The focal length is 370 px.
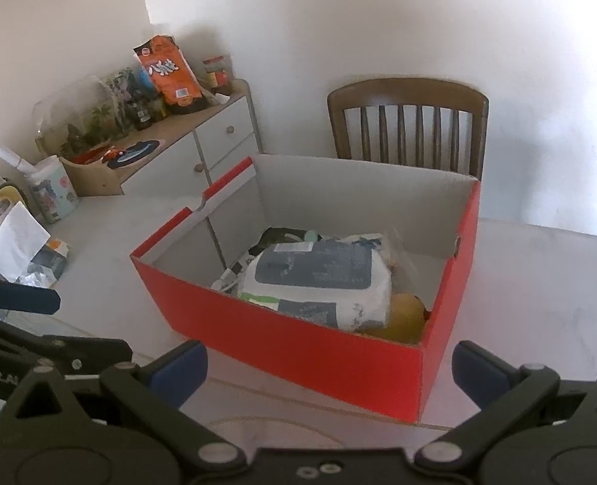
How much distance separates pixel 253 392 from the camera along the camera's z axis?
322 mm

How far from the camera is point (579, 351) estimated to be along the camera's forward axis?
271 millimetres

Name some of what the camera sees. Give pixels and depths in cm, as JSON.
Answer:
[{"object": "yellow fruit", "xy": [404, 312], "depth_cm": 30.8}]

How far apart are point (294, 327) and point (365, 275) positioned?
0.075 metres

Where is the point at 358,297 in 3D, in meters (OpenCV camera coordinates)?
(0.044, 0.040, 0.276)

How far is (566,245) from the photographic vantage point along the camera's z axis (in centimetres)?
38.0

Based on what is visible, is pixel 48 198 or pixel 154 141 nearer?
pixel 48 198

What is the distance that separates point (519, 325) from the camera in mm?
314

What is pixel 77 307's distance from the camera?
468mm

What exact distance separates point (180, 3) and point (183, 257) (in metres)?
1.074

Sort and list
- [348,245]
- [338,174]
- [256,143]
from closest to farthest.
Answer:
[348,245], [338,174], [256,143]

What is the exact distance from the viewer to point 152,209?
65.4cm

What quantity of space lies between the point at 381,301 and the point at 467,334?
0.411 feet

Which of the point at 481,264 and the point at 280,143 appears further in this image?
the point at 280,143

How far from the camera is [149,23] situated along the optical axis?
3.666ft

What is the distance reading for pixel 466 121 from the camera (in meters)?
0.927

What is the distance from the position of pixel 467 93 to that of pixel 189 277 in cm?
83.4

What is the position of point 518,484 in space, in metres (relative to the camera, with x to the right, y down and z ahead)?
(0.032, 0.036, 0.041)
